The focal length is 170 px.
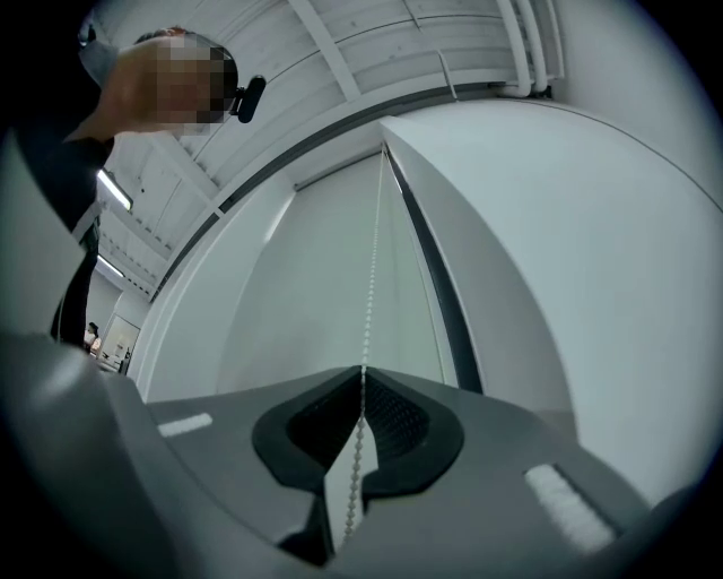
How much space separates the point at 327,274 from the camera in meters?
0.488

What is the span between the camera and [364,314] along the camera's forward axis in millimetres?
369

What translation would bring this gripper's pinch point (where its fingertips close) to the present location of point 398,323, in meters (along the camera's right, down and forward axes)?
(0.070, 0.022, 0.222)

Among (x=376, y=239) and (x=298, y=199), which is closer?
(x=376, y=239)

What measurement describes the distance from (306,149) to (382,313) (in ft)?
4.656

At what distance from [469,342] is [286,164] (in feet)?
5.298

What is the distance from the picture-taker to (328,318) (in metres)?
0.401

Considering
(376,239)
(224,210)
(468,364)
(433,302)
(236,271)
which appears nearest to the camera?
(468,364)

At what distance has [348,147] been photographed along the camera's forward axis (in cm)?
96.8

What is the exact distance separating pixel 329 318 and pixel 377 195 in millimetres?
521

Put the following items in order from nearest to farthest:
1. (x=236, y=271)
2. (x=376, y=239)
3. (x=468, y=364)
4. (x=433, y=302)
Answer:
1. (x=468, y=364)
2. (x=433, y=302)
3. (x=376, y=239)
4. (x=236, y=271)

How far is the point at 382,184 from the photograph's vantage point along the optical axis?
26.63 inches

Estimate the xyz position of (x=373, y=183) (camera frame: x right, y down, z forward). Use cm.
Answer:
(3.1, -47.0, 71.5)

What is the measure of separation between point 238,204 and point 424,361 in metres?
1.885

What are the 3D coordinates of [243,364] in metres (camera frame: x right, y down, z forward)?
(-0.373, 0.239, 0.424)

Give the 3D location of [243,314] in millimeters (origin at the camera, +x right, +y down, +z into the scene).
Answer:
(-461, 109, 553)

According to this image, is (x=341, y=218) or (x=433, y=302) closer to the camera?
(x=433, y=302)

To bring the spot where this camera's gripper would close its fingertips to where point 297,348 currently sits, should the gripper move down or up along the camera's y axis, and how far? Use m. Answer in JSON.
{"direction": "down", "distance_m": 0.101}

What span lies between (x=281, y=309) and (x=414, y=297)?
384mm

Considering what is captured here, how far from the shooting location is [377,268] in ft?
1.398

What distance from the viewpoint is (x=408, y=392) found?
0.070 metres

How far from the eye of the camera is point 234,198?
4.536 feet

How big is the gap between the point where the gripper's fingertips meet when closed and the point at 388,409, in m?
0.037

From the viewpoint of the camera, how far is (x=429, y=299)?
0.331 meters

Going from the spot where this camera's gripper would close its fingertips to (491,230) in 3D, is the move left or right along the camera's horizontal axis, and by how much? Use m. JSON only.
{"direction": "right", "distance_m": 0.107}

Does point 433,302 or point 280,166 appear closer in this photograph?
point 433,302

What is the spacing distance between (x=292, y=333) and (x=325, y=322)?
0.353 ft
